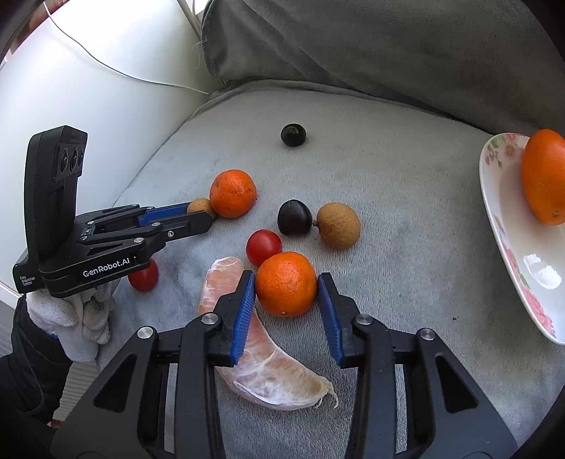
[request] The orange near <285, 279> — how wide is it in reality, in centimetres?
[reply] Approx. 3.3 cm
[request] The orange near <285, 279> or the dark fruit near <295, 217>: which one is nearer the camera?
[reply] The orange
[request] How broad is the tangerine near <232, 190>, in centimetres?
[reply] Approx. 4.0 cm
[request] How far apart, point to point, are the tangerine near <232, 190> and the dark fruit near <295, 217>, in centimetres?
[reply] Approx. 5.6 cm
